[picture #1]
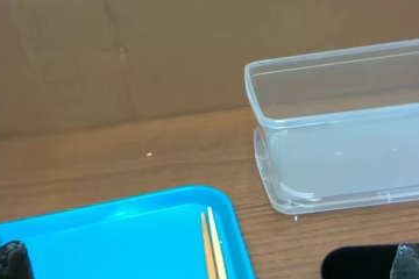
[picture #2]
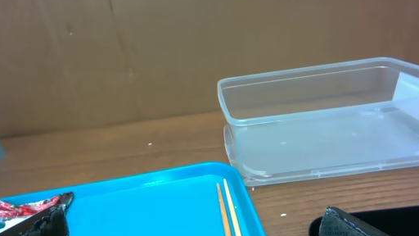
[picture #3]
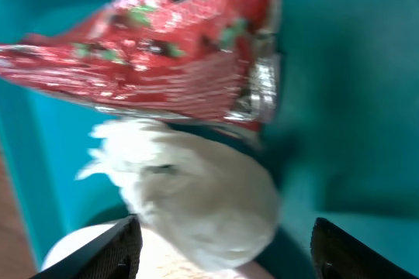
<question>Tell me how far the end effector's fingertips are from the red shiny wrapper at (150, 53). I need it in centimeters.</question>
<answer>Approx. 7.2 cm.</answer>
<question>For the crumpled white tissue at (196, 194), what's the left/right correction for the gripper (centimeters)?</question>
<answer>1.0 cm to the left.</answer>
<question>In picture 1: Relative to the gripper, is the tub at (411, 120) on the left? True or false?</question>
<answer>False.</answer>
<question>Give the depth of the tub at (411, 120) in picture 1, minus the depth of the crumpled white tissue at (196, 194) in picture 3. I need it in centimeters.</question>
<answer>24.2 cm.</answer>
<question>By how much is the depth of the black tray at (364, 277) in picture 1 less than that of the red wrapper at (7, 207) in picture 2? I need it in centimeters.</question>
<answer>9.3 cm.</answer>
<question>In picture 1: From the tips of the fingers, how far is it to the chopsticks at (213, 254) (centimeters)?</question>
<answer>Approx. 26.1 cm.</answer>
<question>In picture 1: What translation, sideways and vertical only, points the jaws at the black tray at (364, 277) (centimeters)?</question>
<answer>11.4 cm to the right; 14.8 cm down.</answer>
